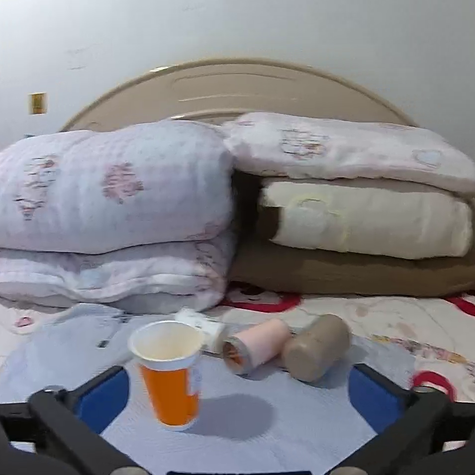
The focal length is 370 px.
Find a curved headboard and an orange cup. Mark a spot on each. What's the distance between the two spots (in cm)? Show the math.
Curved headboard: pixel (204, 90), depth ≈ 102.2 cm
Orange cup: pixel (168, 348), depth ≈ 45.3 cm
Offset across the image ≈ 67.9 cm
Depth offset = 102.2 - 45.3 = 56.9 cm
Total distance = √(offset across the image² + depth offset²) = √(67.9² + 56.9²) = 88.6 cm
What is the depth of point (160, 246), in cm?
72.6
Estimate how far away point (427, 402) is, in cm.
8.4
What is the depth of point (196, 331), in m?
0.446
